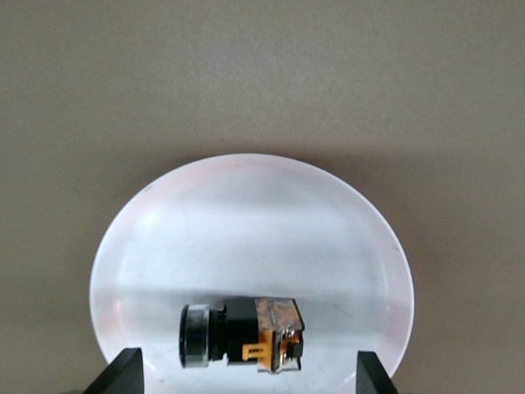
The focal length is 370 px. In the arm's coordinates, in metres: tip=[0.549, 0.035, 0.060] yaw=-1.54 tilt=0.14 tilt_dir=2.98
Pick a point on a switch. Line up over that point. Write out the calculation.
Switch: pixel (242, 335)
Where the gripper would land: (257, 323)
Error right in the picture ~ -0.008 m
Error up in the picture ~ -0.005 m
Picture right, in the arm's axes = (cos(yaw), sin(yaw)) = (cos(-1.54), sin(-1.54)) = (0.031, -1.000)
Picture up, in the arm's axes = (-sin(yaw), cos(yaw)) = (1.000, 0.031)
Move = error right * picture right + error up * picture up = -0.008 * (0.031, -1.000) + (-0.005) * (1.000, 0.031) = (-0.005, 0.008) m
Target = tip + move = (0.549, 0.035) + (-0.005, 0.008) = (0.544, 0.043) m
Distance to move = sqrt((-0.005)**2 + 0.008**2) = 0.009 m
Lined up before moving (within 0.02 m)? 0.009 < 0.02, so yes
